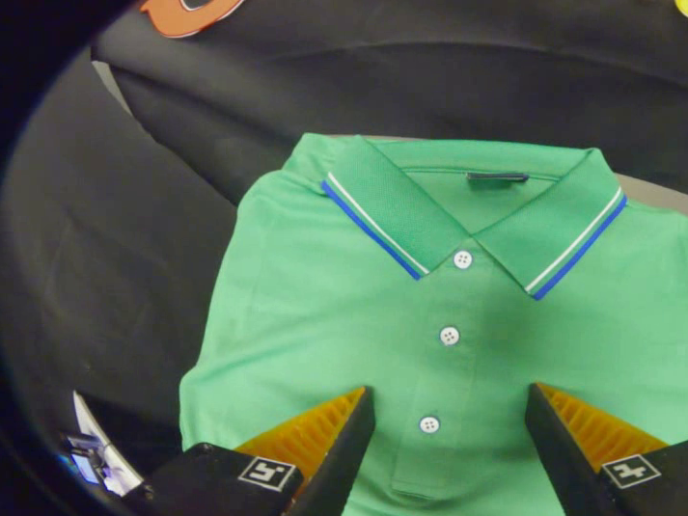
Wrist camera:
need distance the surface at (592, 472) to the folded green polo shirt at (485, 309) around 9.9 centimeters
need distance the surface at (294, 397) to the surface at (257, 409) around 2.7 centimeters
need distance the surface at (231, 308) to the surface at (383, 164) around 13.3 centimeters
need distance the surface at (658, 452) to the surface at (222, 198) around 102.6 centimeters
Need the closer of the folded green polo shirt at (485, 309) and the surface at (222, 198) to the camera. the folded green polo shirt at (485, 309)
